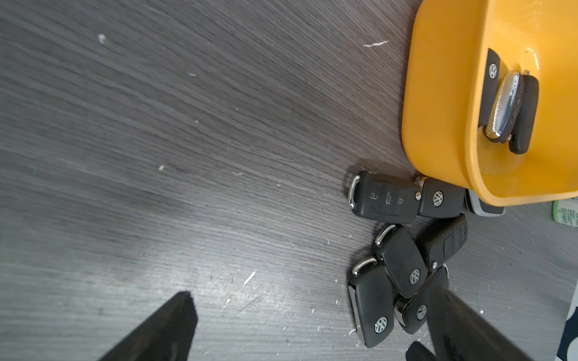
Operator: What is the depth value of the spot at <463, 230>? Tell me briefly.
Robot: About 0.232 m from the camera.
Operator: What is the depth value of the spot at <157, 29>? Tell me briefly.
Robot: About 0.122 m from the camera.
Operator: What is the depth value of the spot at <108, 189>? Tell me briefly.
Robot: About 0.125 m from the camera.
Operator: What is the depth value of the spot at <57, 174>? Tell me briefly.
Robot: About 0.117 m from the camera.
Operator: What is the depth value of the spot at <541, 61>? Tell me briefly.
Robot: About 0.253 m from the camera.
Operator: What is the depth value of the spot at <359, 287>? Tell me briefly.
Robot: About 0.189 m from the camera.
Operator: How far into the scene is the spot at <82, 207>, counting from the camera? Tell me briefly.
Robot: 0.123 m or so.
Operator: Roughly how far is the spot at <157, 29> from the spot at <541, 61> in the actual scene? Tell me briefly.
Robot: It comes to 0.377 m.
